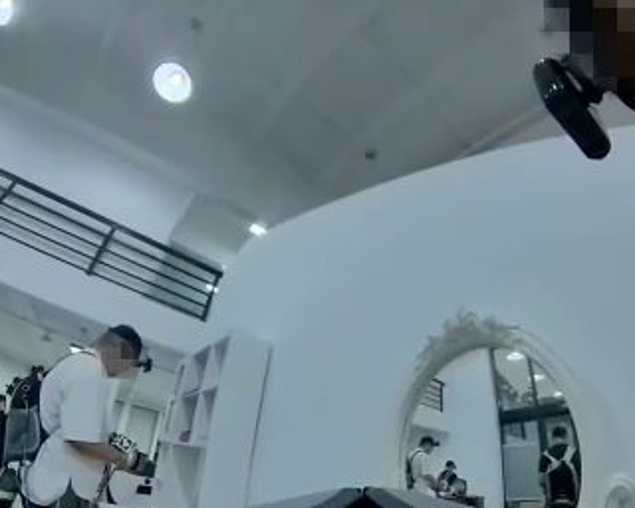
(1) how far between point (x=294, y=82) and point (x=274, y=133)
Give it in meters. Round it. Digits only.
Solution: 0.8
(2) What's the straight distance from point (x=352, y=330) over to point (x=155, y=346) (meters)? Round it. Digits only.
Solution: 3.3
(3) If I'm looking through this camera, how far away is point (x=391, y=118) (meters)? Round it. Digits only.
Solution: 4.5
(4) How far from the camera would you say point (x=274, y=133) is (meters)? Round it. Digits only.
Solution: 4.8
(5) What's the depth to point (x=294, y=82) (meters)? Round it. Digits only.
Solution: 4.3
(6) What's the camera's distance to point (x=461, y=483) (meters)? Round it. Digits only.
Solution: 0.5
